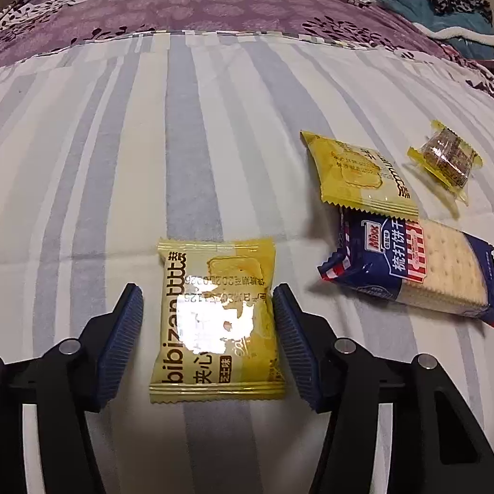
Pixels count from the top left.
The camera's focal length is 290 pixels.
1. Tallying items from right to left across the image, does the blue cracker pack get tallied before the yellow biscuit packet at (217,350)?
Yes
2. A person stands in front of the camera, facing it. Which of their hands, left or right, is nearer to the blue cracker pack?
Left
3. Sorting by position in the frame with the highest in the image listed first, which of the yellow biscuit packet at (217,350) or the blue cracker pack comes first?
The blue cracker pack
